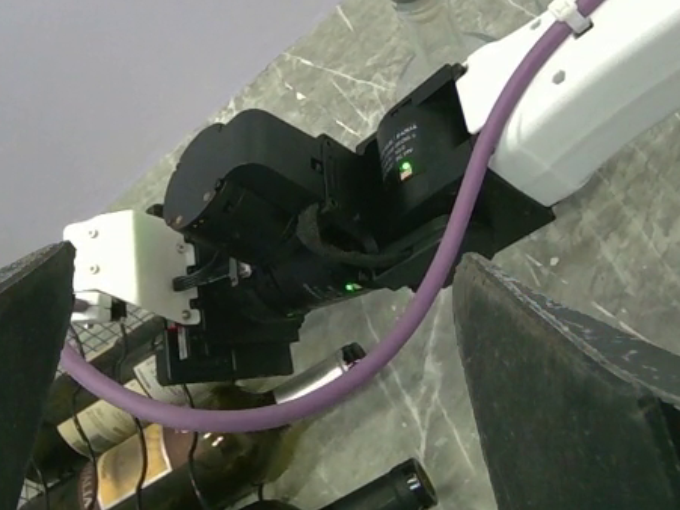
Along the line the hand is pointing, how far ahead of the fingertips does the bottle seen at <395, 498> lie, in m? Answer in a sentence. Depth-wise, along the approach, the bottle seen at <395, 498> lies in front of the fingers by 0.016 metres.
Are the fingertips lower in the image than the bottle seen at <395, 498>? No.
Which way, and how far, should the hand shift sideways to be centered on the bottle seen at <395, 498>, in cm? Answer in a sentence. The lateral offset of the bottle seen at <395, 498> from the gripper fingertips is 6.8 centimetres to the right.
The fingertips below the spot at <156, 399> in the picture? No.
